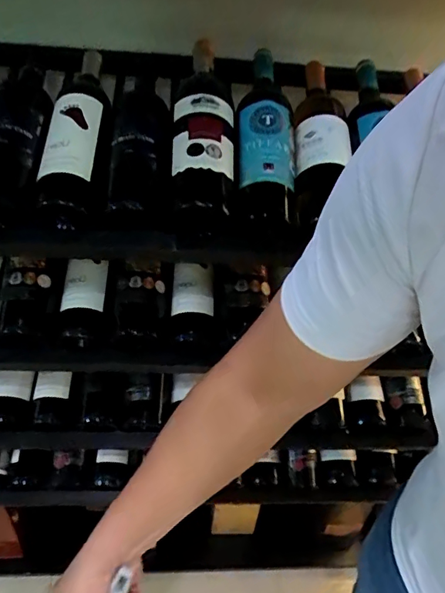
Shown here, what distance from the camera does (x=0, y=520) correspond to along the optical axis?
1.22 m

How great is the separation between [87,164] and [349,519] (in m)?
1.14

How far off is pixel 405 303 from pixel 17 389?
0.68 meters

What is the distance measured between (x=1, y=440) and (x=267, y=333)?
0.60m

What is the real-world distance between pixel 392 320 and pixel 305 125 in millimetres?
385

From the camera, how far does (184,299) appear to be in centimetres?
68.2

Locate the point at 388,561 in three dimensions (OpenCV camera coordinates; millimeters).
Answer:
(205, 326, 577)

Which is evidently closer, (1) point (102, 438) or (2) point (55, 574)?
(1) point (102, 438)

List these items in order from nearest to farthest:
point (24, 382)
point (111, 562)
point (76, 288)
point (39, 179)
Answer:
point (111, 562) → point (39, 179) → point (76, 288) → point (24, 382)

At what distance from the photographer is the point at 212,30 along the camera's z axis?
0.67 metres

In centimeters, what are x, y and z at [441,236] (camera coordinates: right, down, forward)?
(11.3, -3.1, 24.3)

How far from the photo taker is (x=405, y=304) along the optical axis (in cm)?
29.6

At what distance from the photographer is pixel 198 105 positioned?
0.58 metres

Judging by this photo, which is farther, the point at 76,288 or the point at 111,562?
the point at 76,288

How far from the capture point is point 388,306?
0.986 ft

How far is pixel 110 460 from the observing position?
927 millimetres

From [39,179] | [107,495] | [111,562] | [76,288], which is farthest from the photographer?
[107,495]

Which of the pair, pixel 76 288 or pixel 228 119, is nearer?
pixel 228 119

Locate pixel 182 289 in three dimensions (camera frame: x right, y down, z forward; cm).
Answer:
(-5.9, -1.0, 68.6)

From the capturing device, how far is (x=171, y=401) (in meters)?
0.81

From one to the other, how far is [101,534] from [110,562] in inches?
1.25

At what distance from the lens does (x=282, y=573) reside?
4.083 feet

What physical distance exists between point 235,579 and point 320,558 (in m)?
0.23
